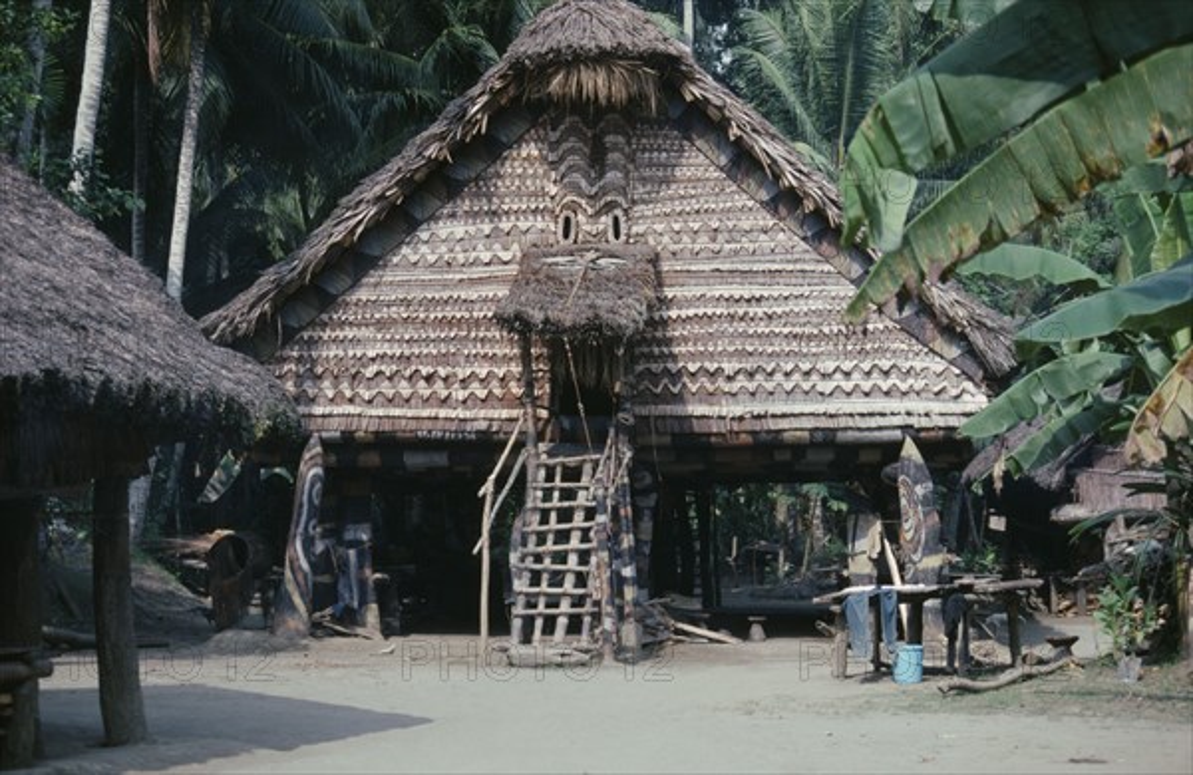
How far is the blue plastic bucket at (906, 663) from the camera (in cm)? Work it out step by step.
Endpoints: (908, 643), (908, 684)
Actual span ≈ 35.0 cm
Apparent span = 684 - 643 = 41 px
Focal length ≈ 1630 px
Distance from the camera = focal length × actual span / apparent span = 1630 × 35.0 / 41 = 1391.5 cm
